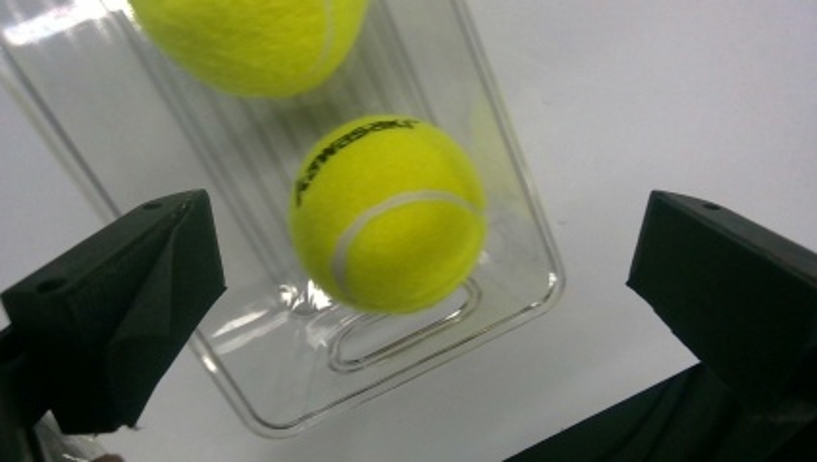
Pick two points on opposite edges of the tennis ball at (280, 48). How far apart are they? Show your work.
True size ≈ 5.2 cm
Endpoints: (160, 48), (351, 48)
Size in pixels = 351 − 160 = 191 px
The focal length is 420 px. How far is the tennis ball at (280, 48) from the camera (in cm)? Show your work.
Depth = focal length × true size ÷ size in pixels = 420 × 5.2 ÷ 191 = 11.4 cm
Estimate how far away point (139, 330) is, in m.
0.063
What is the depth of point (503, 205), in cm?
19.1
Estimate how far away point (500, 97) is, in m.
0.178
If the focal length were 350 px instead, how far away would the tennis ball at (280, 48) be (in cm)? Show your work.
Depth = focal length × true size ÷ size in pixels = 350 × 5.2 ÷ 191 = 9.5 cm
